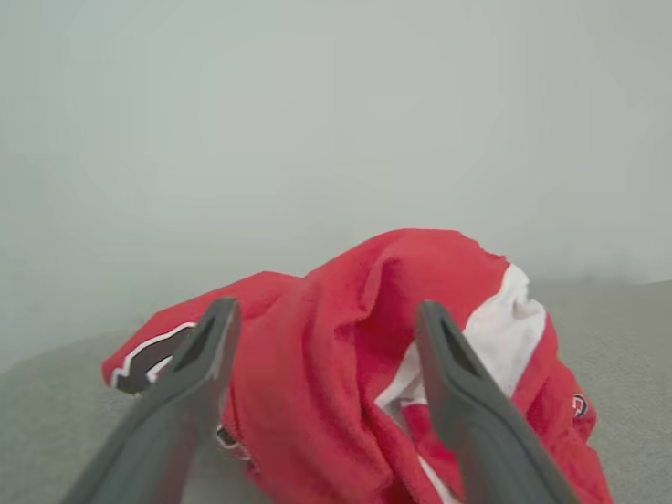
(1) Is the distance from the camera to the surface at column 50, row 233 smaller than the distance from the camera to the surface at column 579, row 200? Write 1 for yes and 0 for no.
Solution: 1
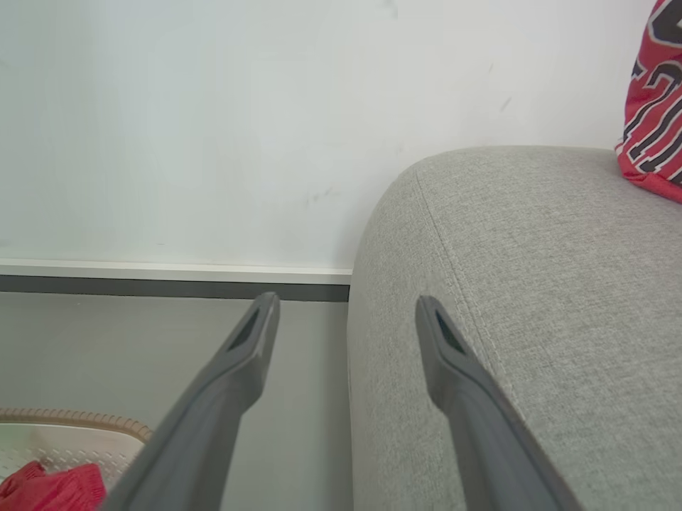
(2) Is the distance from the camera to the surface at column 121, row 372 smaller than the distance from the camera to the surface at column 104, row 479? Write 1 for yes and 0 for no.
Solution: 0
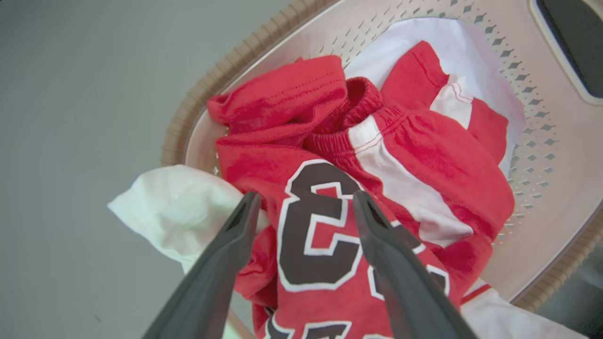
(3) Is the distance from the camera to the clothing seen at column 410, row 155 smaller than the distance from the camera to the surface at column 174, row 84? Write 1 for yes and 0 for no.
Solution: 1
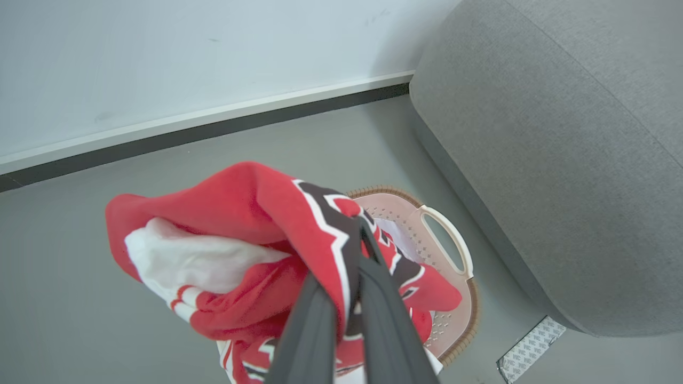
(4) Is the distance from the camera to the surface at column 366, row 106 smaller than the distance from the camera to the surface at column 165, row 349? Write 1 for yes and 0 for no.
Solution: 0
